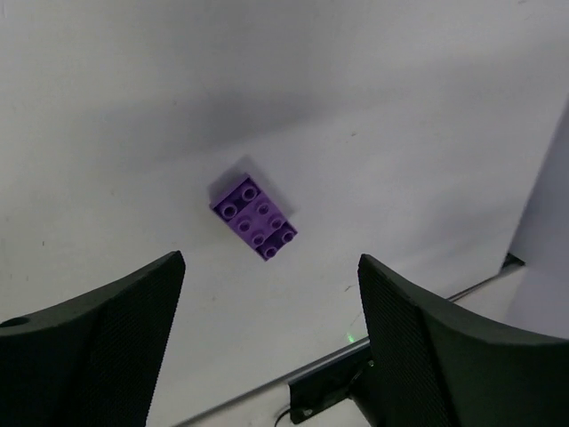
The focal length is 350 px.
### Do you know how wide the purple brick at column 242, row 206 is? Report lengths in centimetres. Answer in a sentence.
A gripper closing on the purple brick at column 242, row 206 needs an opening of about 3.0 centimetres.

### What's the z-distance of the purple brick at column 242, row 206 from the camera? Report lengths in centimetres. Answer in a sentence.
The estimated depth of the purple brick at column 242, row 206 from the camera is 21.7 centimetres.

